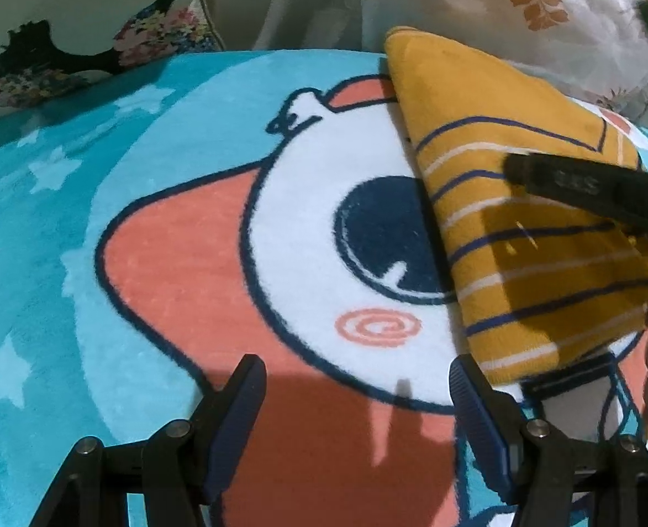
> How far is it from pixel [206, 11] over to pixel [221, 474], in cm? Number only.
38.2
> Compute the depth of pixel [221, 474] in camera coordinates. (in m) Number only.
0.069
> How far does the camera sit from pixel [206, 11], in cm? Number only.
26.7
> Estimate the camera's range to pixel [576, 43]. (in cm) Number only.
22.9
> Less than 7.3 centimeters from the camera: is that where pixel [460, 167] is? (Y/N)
N
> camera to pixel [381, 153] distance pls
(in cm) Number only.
23.3
